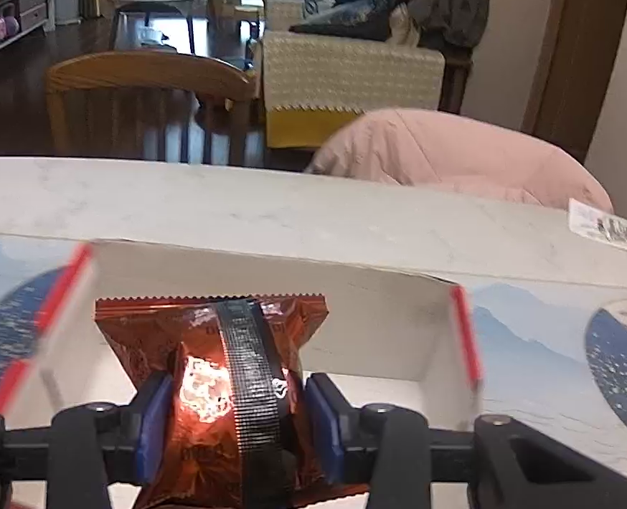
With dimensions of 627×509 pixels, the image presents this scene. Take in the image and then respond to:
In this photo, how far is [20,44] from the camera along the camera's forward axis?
3695 millimetres

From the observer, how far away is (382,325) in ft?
1.342

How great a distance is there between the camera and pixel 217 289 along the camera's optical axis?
1.293 feet

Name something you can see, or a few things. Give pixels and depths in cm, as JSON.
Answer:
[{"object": "shiny copper-brown bag", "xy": [222, 387], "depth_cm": 12.9}]

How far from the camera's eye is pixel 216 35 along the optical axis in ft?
13.730

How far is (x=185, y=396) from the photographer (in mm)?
127

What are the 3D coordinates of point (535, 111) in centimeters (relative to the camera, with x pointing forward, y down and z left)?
(217.8, -62.7, -100.0)

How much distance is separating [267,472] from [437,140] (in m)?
0.803

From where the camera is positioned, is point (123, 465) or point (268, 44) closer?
point (123, 465)

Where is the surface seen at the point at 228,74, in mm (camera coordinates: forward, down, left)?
(1012, -358, 163)

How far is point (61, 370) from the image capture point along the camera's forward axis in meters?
0.327

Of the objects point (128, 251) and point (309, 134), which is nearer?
point (128, 251)

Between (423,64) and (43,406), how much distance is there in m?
1.936

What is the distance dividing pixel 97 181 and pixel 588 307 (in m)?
0.623

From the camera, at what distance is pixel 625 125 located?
3.397 feet

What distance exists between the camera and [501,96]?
2144 millimetres

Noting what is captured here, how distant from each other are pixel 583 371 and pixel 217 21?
14.368 ft

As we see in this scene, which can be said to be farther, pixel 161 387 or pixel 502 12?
pixel 502 12
